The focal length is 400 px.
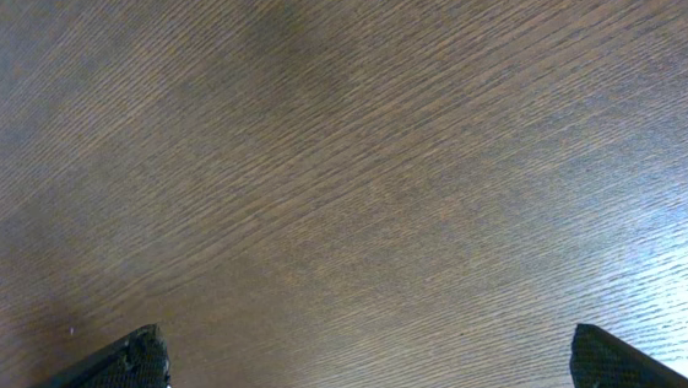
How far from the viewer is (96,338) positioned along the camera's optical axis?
12.21 inches

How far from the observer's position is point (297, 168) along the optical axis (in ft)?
0.746

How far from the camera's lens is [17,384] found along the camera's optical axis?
13.89 inches

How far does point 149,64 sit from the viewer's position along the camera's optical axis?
0.237m

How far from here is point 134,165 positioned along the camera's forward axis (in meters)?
0.258

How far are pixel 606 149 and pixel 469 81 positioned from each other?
7.2 centimetres

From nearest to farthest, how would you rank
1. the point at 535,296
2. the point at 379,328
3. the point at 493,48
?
the point at 493,48
the point at 535,296
the point at 379,328

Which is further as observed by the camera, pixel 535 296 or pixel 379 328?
pixel 379 328

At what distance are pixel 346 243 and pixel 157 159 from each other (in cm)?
13.0

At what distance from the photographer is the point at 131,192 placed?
264mm

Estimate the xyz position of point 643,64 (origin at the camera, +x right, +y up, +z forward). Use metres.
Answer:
(0.132, 0.057, 0.169)

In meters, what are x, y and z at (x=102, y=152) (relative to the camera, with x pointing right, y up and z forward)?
(-0.156, 0.027, 0.263)

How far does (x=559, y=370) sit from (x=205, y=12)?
27.7 centimetres

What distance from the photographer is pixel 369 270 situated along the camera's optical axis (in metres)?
0.231

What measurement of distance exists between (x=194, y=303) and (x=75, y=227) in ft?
0.335

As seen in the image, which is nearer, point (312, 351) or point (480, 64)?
point (480, 64)

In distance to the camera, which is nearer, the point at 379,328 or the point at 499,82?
the point at 499,82

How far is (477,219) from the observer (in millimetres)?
206

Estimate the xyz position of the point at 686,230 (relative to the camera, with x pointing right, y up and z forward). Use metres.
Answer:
(0.162, -0.017, 0.180)

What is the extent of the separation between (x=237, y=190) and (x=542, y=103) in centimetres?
17.3

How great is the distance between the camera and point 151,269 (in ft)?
0.908

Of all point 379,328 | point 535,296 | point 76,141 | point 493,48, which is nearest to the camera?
point 493,48
